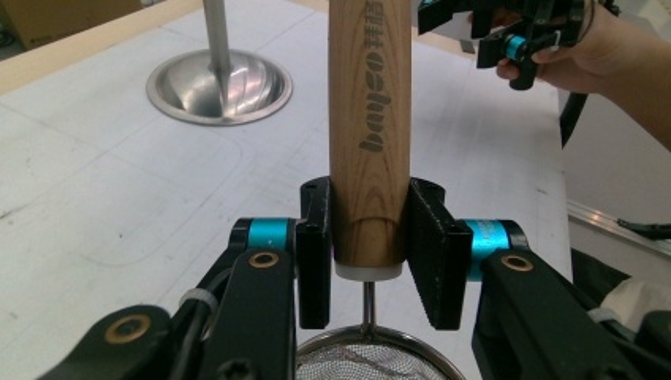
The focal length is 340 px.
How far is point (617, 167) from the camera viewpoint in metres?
1.343

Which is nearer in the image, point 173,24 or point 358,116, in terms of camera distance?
point 358,116

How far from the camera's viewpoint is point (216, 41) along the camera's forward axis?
12.97 inches

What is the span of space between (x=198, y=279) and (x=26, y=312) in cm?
9.3

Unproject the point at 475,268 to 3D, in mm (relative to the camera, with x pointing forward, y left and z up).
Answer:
(73, -30, -17)

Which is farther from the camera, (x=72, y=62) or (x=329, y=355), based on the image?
(x=72, y=62)

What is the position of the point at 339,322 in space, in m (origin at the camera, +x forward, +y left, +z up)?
(0.214, -0.002, -0.082)

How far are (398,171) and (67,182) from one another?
0.912 ft

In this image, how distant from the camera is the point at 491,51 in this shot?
0.949 feet

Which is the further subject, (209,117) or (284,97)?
(284,97)

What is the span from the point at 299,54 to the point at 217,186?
242 millimetres

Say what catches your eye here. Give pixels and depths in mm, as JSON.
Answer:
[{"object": "handle", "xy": [369, 127], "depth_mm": 85}]

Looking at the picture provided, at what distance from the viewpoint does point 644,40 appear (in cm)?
29.5

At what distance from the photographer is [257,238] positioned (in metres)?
0.077

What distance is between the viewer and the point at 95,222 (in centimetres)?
23.9

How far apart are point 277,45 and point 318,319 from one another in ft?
1.434

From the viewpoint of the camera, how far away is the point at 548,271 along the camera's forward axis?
64 mm

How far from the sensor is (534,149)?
370 millimetres
